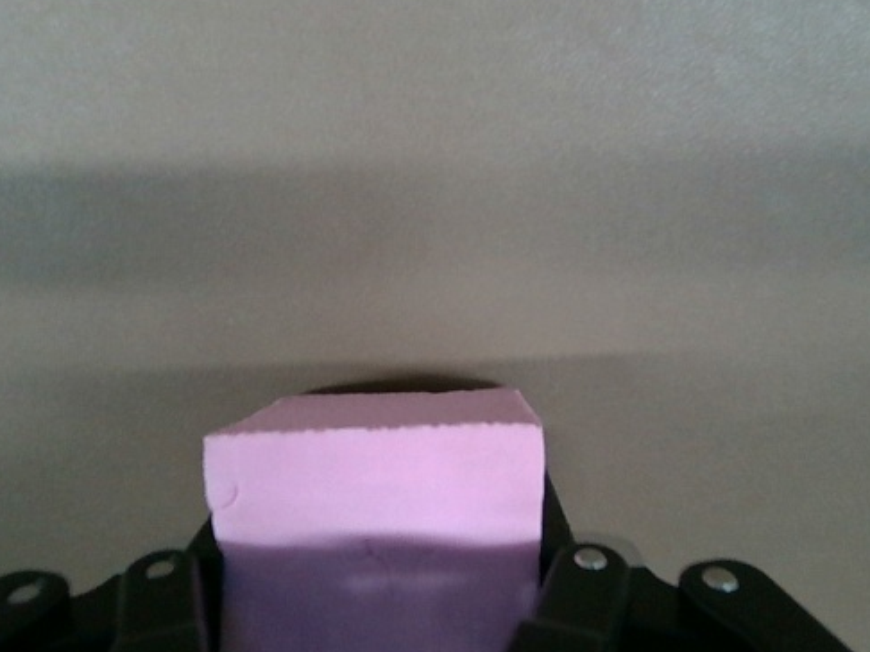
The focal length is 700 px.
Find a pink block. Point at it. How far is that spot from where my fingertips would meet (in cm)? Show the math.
Where the fingertips would meet: pixel (395, 490), depth ≈ 16.4 cm
Pink block: pixel (378, 513), depth ≈ 11.6 cm
Forward = object depth - fingertip depth = 11.6 - 16.4 = -4.8 cm
Right of the fingertips ≈ 0.0 cm
Down from the fingertips ≈ -1.3 cm
Straight-line distance = sqrt(forward^2 + right^2 + down^2) = sqrt((-4.8)^2 + 0.0^2 + (-1.3)^2) = 5.0 cm
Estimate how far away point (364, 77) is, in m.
0.17
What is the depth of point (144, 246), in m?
0.17
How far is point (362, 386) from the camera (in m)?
0.18
